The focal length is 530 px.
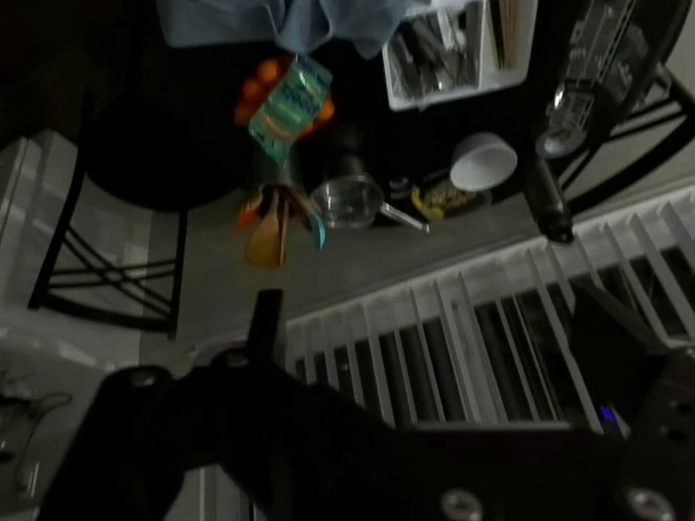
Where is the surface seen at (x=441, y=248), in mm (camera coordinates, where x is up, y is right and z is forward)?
(38, 298, 1690)

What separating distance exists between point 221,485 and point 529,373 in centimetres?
106.3

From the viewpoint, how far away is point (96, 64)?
178.0 cm

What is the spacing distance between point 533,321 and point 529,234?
0.849 ft

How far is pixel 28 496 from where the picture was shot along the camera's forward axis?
2.024 m

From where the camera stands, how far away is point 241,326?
1.860 meters

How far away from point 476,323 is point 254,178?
0.845 metres

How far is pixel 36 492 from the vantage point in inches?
80.09

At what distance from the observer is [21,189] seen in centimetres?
186.5

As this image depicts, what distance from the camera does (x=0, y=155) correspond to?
1.995 m

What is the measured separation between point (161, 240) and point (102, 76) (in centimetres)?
65.3

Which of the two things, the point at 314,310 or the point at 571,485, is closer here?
the point at 571,485

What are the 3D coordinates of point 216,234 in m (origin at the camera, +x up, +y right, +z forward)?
(0.100, -0.511, 2.059)

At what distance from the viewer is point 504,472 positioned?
0.285 ft

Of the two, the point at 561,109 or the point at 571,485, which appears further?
the point at 561,109

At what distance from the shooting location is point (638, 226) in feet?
4.708

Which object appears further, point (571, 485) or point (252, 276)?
point (252, 276)

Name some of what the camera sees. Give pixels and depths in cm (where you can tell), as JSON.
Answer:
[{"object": "utensil holder", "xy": [276, 174]}, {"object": "cutlery tray", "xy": [478, 79]}, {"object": "white bowl", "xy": [483, 162], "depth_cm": 124.8}, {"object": "chair", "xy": [112, 268], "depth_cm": 185.2}]
